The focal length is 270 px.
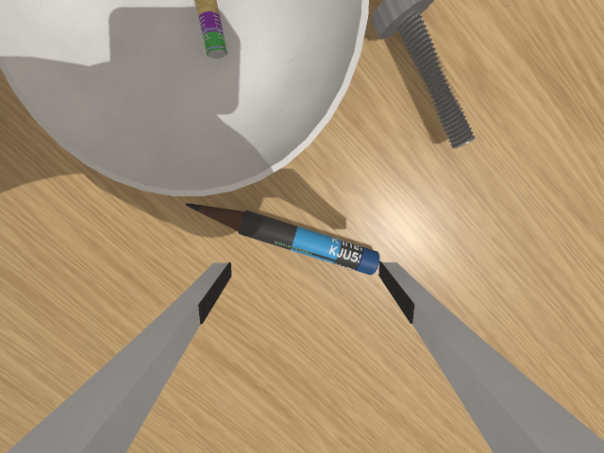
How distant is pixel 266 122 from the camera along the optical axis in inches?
5.84

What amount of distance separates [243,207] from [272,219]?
0.071 feet

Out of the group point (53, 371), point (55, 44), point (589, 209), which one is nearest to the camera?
point (55, 44)

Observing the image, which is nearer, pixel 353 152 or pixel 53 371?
pixel 353 152

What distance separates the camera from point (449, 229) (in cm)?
17.0

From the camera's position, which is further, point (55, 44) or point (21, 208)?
point (21, 208)

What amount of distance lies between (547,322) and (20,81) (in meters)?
0.325

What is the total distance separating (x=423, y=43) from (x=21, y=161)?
0.235m

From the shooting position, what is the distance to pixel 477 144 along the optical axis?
159 millimetres

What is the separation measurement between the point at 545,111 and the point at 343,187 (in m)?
0.120

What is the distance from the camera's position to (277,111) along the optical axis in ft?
0.482

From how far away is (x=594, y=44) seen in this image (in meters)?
0.147

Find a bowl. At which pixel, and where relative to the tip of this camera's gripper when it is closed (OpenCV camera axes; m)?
[175, 95], offset (-0.072, -0.092, 0.025)

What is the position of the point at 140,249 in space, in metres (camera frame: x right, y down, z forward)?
(-0.104, 0.015, 0.176)

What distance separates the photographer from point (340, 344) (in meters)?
0.189

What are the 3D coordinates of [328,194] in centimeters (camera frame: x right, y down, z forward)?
(1.6, -1.9, 16.7)

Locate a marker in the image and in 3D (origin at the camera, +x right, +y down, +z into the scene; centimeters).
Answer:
[294, 238], at (-0.4, 0.7, 15.8)

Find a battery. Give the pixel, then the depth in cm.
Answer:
(211, 28), 13.6 cm

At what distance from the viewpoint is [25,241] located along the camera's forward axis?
6.95 inches

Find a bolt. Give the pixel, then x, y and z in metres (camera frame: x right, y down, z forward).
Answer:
[425, 60], at (0.060, -0.081, 0.135)

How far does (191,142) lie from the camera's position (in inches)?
6.00
